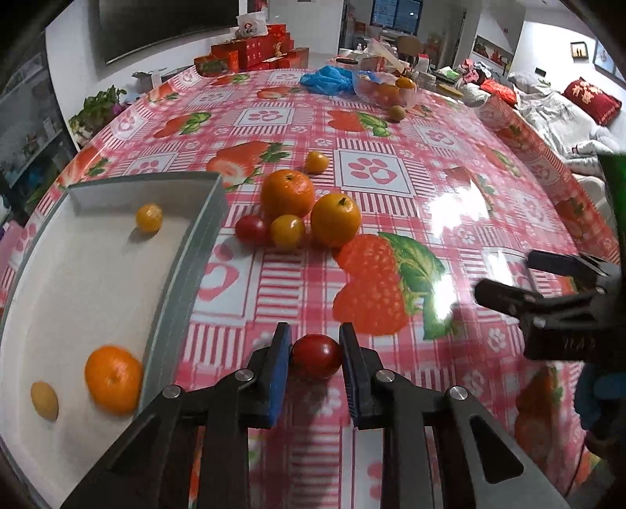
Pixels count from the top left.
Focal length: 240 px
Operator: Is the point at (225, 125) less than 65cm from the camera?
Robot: Yes.
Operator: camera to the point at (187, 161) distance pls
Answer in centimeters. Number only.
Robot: 21.9
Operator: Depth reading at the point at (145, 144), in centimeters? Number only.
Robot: 24.7
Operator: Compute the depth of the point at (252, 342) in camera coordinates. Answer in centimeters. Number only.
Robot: 12.9
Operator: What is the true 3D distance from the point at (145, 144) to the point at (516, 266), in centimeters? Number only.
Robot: 47.4
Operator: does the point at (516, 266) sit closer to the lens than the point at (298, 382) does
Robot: No.
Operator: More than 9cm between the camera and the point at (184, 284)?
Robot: Yes.
